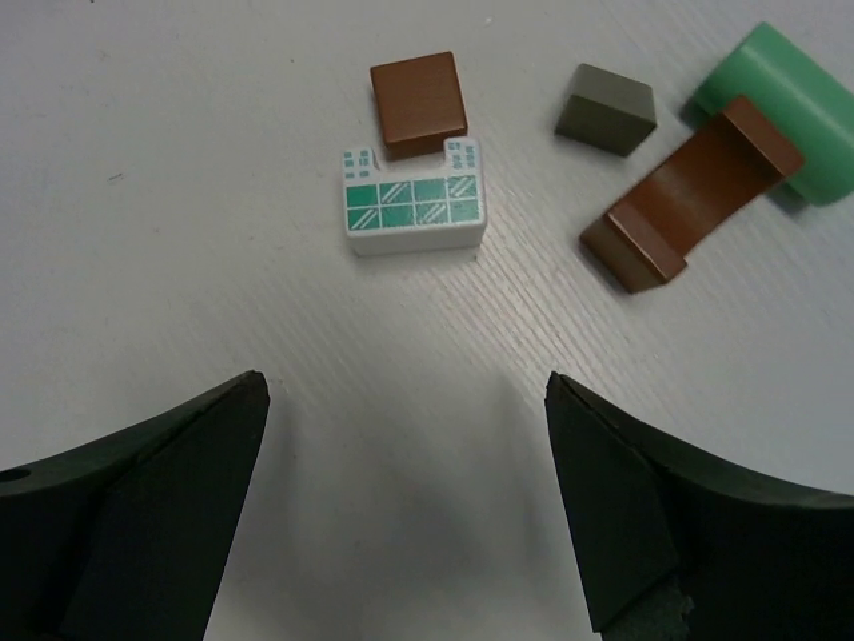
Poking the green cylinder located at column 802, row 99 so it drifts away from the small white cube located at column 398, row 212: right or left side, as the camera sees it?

left

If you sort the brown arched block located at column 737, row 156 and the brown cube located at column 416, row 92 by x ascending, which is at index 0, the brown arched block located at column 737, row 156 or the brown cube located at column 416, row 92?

the brown cube

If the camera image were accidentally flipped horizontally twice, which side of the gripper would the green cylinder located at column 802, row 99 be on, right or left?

right

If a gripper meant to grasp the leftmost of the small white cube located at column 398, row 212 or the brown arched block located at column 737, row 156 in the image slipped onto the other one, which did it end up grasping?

the brown arched block

